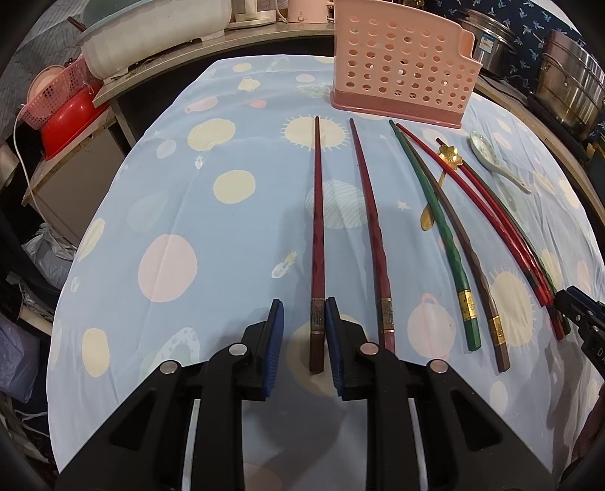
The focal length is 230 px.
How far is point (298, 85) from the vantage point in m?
0.279

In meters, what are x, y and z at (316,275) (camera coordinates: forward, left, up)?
(0.135, -0.008, -0.017)

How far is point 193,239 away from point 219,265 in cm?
3.0

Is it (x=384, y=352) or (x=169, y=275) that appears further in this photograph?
(x=169, y=275)

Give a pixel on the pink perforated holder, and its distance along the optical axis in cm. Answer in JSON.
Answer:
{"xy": [400, 64], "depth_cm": 17.9}

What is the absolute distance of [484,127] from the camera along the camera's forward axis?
245mm

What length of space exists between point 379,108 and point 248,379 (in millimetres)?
289

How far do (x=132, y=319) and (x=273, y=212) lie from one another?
12.1 centimetres

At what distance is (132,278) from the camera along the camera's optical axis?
129 millimetres

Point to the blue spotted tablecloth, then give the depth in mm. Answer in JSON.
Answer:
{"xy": [226, 234], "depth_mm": 149}

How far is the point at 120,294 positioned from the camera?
0.398 ft

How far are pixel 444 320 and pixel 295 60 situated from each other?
0.444m

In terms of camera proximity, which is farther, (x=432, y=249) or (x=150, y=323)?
(x=432, y=249)

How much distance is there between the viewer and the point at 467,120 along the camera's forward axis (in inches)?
9.88

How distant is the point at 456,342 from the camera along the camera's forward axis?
0.360 feet

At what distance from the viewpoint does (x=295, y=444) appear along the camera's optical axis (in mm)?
83

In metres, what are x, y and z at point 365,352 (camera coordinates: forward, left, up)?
(0.073, -0.022, -0.037)

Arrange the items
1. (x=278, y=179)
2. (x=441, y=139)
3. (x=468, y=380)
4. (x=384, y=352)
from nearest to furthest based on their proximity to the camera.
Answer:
1. (x=384, y=352)
2. (x=468, y=380)
3. (x=278, y=179)
4. (x=441, y=139)

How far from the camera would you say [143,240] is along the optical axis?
0.474ft
